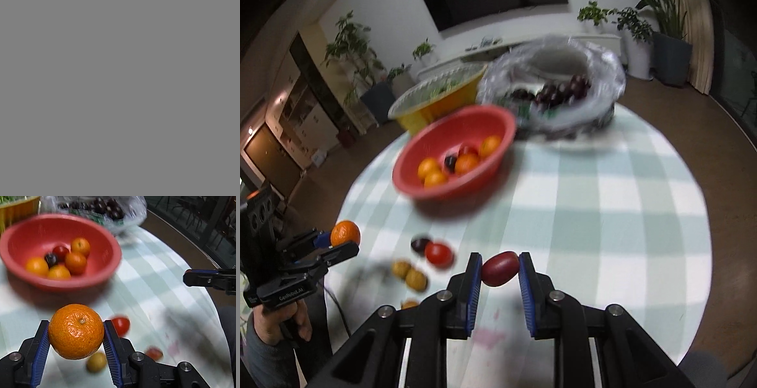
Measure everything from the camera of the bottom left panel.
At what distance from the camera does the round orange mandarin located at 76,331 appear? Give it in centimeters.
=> 9.6 centimeters
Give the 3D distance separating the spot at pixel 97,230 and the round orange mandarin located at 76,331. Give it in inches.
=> 9.7 inches
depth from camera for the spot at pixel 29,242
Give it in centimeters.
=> 26.1 centimeters
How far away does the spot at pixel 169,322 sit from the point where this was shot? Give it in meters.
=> 0.282 meters
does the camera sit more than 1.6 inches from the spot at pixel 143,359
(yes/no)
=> yes
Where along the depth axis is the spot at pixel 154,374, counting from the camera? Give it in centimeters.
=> 7.1 centimeters
